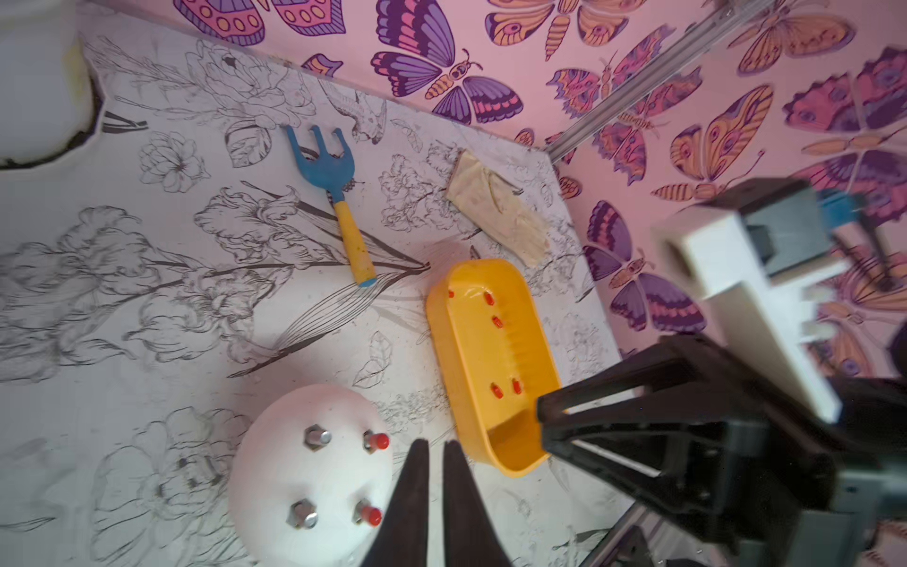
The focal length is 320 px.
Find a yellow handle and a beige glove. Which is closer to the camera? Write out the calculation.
Yellow handle: pixel (357, 253), depth ≈ 38.0 cm
Beige glove: pixel (480, 193), depth ≈ 58.6 cm
Comparison: 38.0 < 58.6
Answer: yellow handle
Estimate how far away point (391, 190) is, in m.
0.472
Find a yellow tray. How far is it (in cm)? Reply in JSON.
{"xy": [486, 355], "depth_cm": 47.0}
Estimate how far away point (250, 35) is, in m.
0.418
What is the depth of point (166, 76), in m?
0.342
